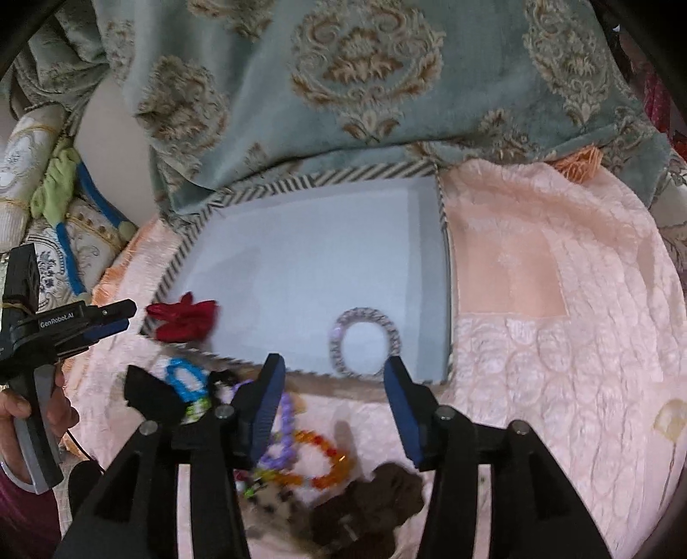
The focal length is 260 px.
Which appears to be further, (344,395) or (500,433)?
(344,395)

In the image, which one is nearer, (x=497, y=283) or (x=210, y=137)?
(x=497, y=283)

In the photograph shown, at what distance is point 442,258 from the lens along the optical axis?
0.212 metres

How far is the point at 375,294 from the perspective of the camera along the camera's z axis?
0.715 feet

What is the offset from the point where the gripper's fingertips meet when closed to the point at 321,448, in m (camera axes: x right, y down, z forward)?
(-0.008, 0.069, 0.029)

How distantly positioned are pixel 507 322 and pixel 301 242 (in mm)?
218

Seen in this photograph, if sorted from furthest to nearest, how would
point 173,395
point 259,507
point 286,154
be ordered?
point 286,154 → point 173,395 → point 259,507

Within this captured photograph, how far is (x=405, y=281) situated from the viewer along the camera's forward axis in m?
0.215

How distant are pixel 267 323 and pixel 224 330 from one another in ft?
0.175

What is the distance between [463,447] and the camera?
59 mm

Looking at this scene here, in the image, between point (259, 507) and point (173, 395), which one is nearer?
point (259, 507)

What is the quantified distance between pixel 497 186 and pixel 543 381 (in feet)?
0.635

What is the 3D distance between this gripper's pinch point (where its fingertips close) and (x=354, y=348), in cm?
7.1

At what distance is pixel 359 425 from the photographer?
0.164 meters

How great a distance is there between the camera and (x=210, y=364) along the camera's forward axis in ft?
0.775

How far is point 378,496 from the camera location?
0.361 ft

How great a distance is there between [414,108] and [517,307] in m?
0.251

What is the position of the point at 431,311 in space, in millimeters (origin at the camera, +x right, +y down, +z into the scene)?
(77, 14, 192)

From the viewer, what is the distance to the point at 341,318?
0.214 metres

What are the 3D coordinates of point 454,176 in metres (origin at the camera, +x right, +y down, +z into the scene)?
(0.136, -0.129, 0.247)

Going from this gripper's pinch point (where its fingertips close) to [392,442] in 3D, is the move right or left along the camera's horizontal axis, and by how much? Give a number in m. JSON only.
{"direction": "right", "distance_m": 0.038}

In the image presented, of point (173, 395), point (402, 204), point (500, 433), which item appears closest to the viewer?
point (500, 433)

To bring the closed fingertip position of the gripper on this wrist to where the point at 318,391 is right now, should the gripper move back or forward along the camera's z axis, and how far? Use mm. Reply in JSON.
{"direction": "forward", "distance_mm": 59}

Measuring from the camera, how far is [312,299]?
23.7cm

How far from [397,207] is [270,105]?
23.8cm

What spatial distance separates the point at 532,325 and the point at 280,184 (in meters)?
0.313

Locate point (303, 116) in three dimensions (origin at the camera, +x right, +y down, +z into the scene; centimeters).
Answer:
(-3.7, -23.2, 28.7)
